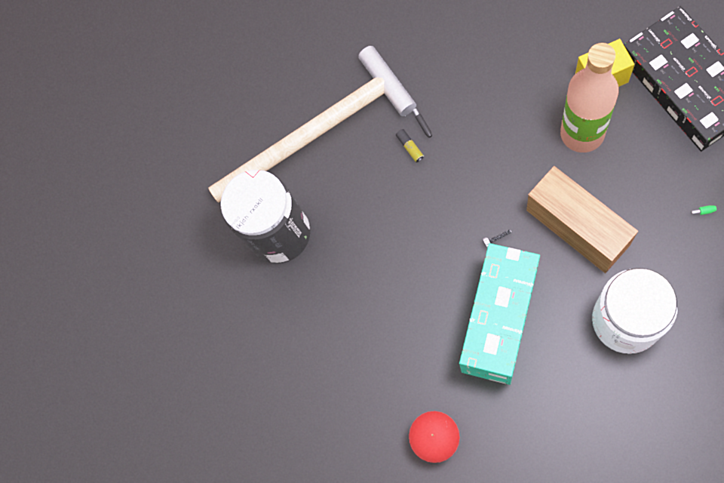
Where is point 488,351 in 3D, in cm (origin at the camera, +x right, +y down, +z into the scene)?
(15.2, 13.2, 110.4)

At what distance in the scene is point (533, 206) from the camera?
119.5 centimetres

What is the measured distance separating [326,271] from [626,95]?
477 millimetres

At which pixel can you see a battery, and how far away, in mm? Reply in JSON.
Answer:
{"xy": [409, 146], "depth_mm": 1268}

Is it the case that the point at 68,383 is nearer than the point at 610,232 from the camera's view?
No

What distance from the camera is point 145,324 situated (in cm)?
126.8

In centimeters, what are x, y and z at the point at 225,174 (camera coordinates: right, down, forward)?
(-19.6, -9.6, 131.0)

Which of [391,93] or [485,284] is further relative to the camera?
[391,93]

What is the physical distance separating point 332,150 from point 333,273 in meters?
0.179

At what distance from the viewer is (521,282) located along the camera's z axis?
112.0cm

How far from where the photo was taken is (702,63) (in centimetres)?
121.4

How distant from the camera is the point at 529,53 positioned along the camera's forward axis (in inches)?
50.96

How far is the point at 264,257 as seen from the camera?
1.236m

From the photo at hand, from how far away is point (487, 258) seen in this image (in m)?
1.134

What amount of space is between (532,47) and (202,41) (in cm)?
48.8

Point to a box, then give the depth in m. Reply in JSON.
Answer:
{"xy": [499, 313], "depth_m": 1.114}

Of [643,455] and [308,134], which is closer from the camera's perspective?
[643,455]

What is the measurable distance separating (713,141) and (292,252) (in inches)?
22.79

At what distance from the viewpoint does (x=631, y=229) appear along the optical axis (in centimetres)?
113.9
